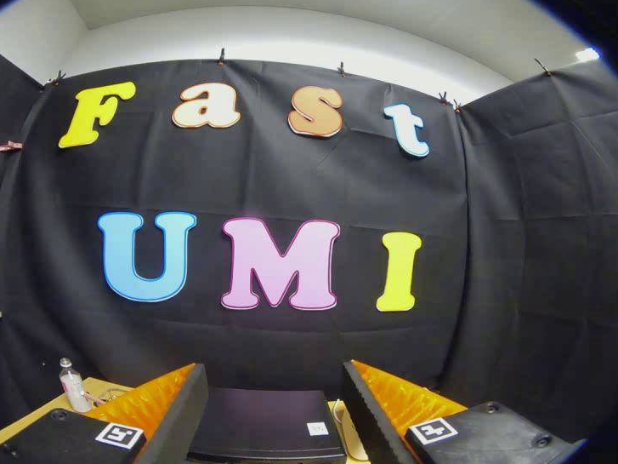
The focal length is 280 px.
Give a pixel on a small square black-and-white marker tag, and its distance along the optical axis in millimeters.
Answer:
(119,436), 45 millimeters

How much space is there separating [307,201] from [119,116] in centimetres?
77.5

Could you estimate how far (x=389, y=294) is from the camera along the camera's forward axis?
89.7 cm

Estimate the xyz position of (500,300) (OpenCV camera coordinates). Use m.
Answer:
(0.777, 0.282, 0.886)

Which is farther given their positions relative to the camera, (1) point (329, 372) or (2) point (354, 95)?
(2) point (354, 95)

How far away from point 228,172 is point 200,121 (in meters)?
0.252

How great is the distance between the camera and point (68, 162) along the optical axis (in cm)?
67.8

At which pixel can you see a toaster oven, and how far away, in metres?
[267,446], 0.273 metres

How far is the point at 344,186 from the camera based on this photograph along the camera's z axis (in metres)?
0.915

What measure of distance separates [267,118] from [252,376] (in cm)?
97.4

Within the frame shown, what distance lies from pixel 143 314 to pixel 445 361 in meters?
1.154

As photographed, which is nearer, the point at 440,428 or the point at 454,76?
the point at 440,428

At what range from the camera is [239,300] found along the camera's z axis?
0.773 m

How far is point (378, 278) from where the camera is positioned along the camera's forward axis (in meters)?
0.894

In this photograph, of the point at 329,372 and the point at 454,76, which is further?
the point at 454,76

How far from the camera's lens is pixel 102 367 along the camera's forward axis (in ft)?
2.008

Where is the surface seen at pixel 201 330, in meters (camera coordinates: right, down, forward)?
(-0.314, 0.333, 0.729)

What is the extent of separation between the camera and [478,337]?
2.957 ft

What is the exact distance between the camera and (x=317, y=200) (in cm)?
88.3
